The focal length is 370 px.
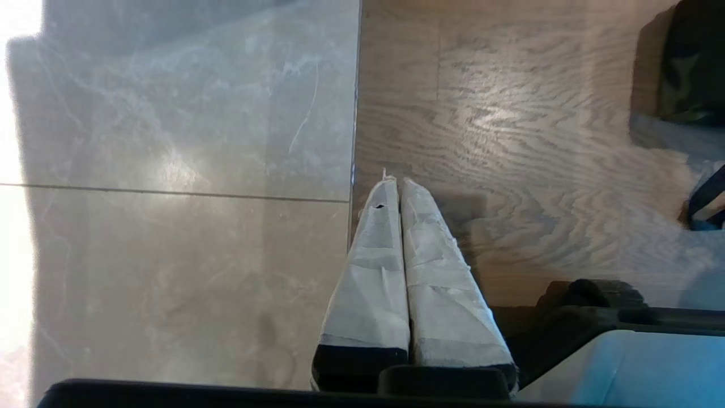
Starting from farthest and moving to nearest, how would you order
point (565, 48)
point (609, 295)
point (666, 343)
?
point (565, 48), point (609, 295), point (666, 343)

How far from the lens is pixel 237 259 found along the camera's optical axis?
601mm

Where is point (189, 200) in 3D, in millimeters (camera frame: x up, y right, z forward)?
(14, -291, 600)

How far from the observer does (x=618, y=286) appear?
0.501 meters

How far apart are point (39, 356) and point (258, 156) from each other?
520 millimetres

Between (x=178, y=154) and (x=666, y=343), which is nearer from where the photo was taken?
(x=666, y=343)

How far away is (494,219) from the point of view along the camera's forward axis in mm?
590

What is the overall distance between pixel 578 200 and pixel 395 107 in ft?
1.087

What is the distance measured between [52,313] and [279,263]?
16.08 inches

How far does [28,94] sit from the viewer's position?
604 millimetres

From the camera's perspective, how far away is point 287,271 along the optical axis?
1.966 ft

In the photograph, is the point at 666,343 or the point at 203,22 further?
the point at 203,22

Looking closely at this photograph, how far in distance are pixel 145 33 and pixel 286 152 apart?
0.307 m

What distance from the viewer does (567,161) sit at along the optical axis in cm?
58.3

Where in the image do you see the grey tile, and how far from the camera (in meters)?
[170,170], 0.599 meters

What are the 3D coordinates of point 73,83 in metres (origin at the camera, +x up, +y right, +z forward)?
(0.212, -0.487, 0.600)

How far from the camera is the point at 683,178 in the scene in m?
0.579

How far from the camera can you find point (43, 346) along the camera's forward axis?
0.623m
